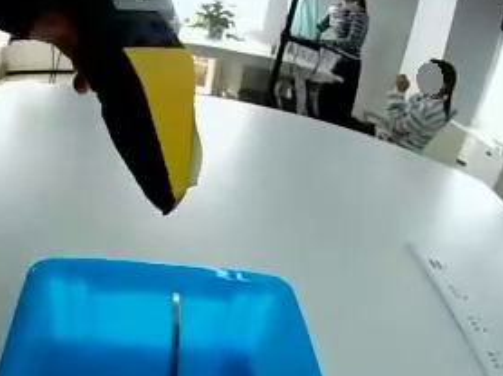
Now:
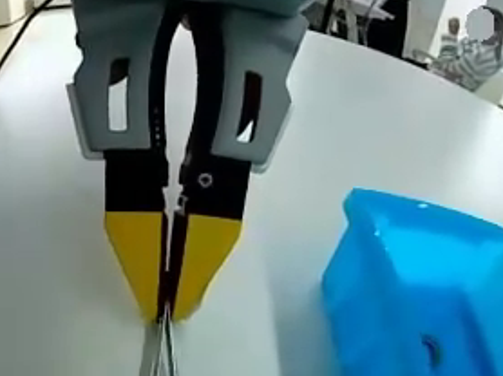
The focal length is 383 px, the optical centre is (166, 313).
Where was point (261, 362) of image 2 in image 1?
out of view
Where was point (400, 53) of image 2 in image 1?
[348, 115]
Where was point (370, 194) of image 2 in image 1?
[58, 262]
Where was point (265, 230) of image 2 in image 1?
hidden
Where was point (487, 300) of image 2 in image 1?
[259, 362]
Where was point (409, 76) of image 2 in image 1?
[313, 134]
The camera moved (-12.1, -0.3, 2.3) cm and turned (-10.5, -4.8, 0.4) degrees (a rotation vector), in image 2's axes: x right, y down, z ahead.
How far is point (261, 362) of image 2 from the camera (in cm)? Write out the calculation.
Match in image 1: out of view, so can't triangulate
Depth: about 15.3 cm
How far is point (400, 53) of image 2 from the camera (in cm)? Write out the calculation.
Match in image 1: (348, 115)
Lens distortion: too large to triangulate
Depth: about 152.9 cm
